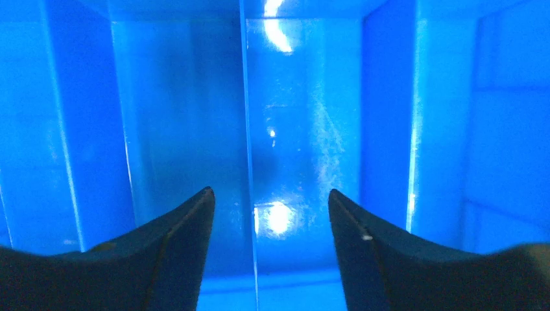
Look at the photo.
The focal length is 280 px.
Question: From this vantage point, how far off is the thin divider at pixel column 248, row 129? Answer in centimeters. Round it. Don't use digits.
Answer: Eighteen centimetres

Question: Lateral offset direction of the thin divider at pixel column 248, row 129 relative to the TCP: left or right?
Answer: Left

